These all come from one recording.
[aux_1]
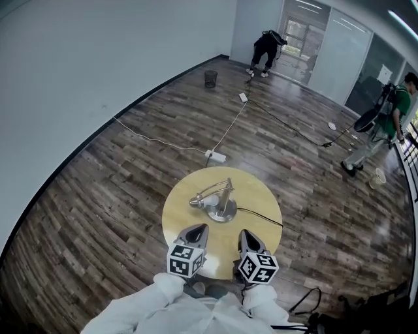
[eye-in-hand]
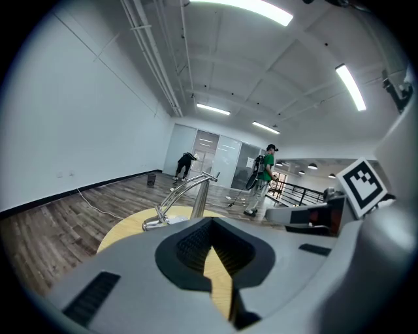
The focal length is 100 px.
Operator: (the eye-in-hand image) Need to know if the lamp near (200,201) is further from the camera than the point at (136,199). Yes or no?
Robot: no
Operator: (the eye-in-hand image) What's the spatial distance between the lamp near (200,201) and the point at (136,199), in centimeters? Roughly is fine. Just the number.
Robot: 196
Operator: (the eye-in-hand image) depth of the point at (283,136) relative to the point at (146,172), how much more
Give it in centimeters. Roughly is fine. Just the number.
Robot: 114
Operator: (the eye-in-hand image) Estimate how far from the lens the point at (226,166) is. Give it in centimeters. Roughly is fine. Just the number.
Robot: 469
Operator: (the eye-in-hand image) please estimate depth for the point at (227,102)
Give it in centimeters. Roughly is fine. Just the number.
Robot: 373
